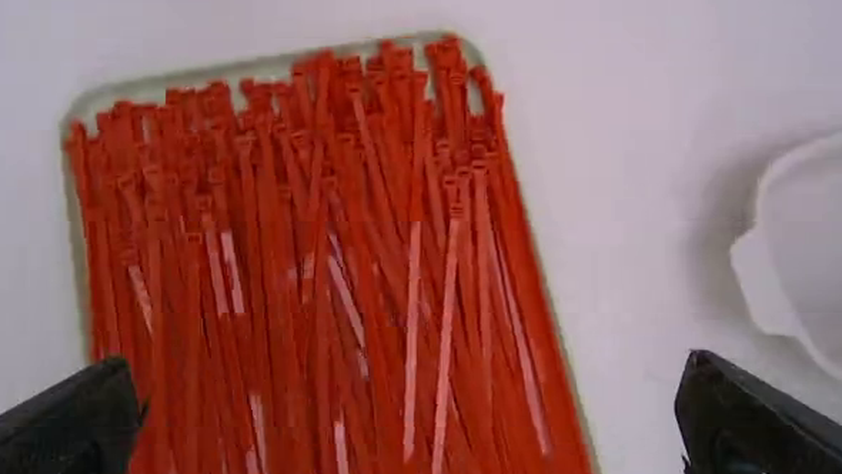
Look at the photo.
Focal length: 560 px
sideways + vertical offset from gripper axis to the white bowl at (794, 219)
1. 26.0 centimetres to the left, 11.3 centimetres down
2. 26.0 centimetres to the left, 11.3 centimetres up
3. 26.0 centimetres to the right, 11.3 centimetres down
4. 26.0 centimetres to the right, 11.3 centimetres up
3.
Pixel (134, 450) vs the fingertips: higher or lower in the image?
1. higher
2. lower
2.
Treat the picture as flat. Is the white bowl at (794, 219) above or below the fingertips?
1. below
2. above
2.
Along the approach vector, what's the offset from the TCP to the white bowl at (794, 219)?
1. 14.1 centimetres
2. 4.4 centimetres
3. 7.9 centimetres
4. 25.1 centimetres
4.
